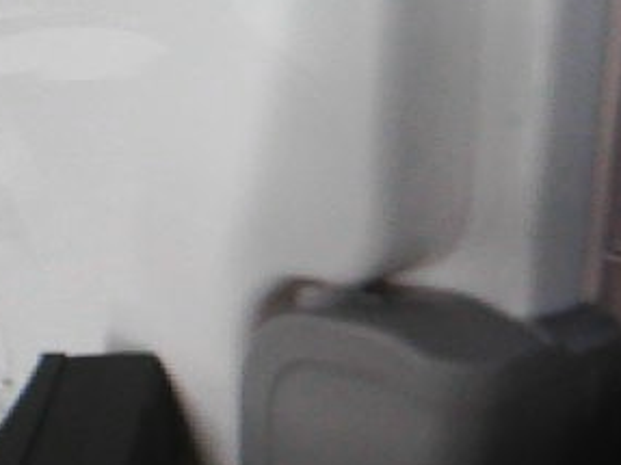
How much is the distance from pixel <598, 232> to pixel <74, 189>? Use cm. 5.8 cm or so.
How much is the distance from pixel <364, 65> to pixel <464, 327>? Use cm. 2.1 cm or so.
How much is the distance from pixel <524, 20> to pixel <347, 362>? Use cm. 3.0 cm or so.
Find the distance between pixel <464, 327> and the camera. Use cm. About 8.3 cm from the camera.
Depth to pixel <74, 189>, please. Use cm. The depth is 11.8 cm.
